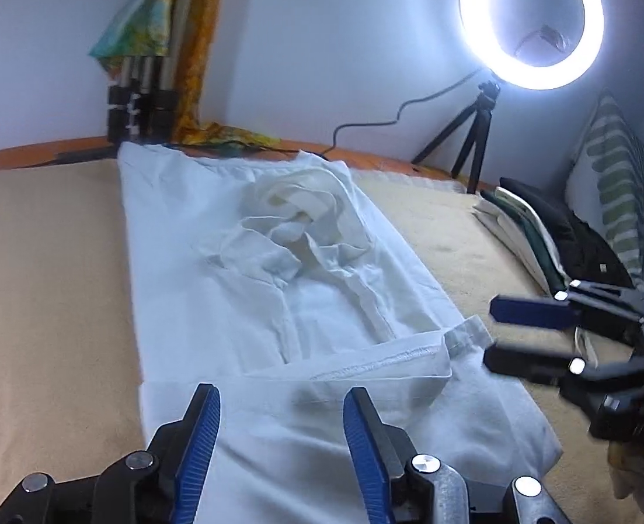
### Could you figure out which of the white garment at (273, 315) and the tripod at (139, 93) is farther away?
the tripod

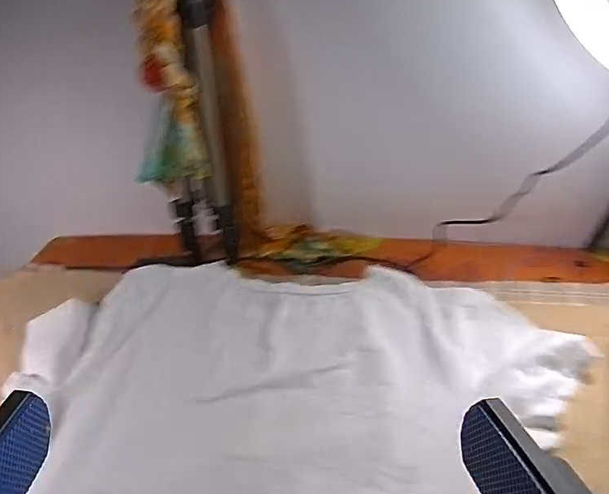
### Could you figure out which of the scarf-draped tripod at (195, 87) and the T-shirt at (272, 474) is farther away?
the scarf-draped tripod

